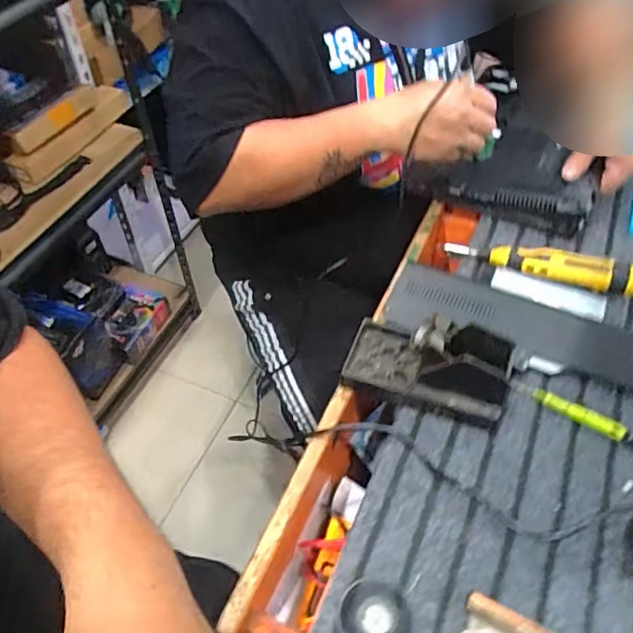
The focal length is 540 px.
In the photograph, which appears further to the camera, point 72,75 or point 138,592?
point 72,75

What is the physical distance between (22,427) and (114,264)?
1456mm

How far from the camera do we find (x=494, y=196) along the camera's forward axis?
0.72m

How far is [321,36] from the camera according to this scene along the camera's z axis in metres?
0.69

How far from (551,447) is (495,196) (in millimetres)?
349

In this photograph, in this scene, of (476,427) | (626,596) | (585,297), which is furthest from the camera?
(585,297)

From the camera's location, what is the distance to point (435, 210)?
0.77m

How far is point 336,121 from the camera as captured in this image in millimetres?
672

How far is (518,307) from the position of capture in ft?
2.06

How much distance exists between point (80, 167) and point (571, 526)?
3.519 feet

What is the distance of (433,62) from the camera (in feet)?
2.69

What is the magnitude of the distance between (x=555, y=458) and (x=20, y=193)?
3.396 feet

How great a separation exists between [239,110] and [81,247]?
1092 millimetres

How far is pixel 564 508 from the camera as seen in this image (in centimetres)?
47.9

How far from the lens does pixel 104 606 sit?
0.22m

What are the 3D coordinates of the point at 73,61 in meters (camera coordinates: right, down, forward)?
(-0.529, -0.552, 1.190)

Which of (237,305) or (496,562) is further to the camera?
(237,305)

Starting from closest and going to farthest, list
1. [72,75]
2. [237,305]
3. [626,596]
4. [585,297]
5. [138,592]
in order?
[138,592]
[626,596]
[585,297]
[237,305]
[72,75]

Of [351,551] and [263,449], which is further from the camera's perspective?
[263,449]

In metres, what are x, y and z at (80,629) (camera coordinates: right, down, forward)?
(-0.095, 0.127, 0.214)

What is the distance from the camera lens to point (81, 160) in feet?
3.65

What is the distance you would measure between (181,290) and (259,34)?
95.5cm

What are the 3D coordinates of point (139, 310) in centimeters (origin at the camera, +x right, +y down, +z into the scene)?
(-47.4, -1.6, 144.8)
